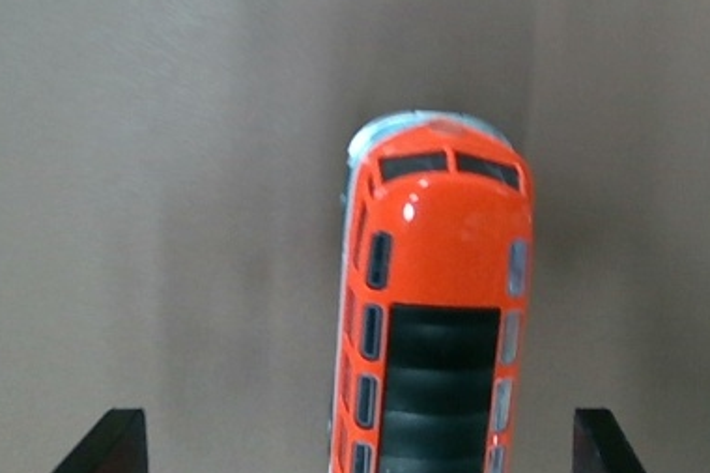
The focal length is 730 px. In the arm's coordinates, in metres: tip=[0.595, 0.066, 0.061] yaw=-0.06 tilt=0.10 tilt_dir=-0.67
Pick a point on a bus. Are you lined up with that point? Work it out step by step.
Bus: at (434, 358)
Spot straight below the gripper: (362, 422)
Gap right in the picture ≈ 0.017 m
Gap up in the picture ≈ 0.015 m
Picture right, in the arm's axes = (cos(yaw), sin(yaw)) = (cos(-0.06), sin(-0.06)) = (0.998, -0.060)
Picture up, in the arm's axes = (-sin(yaw), cos(yaw)) = (0.060, 0.998)
Move = gap right × picture right + gap up × picture up = 0.017 × (0.998, -0.060) + 0.015 × (0.060, 0.998) = (0.018, 0.014) m
New position = tip + move = (0.595, 0.066) + (0.018, 0.014) = (0.613, 0.080) m
Length of the move = √(0.018² + 0.014²) = 0.023 m
Lined up (within 0.02 m)? 0.023 ≥ 0.02, so no
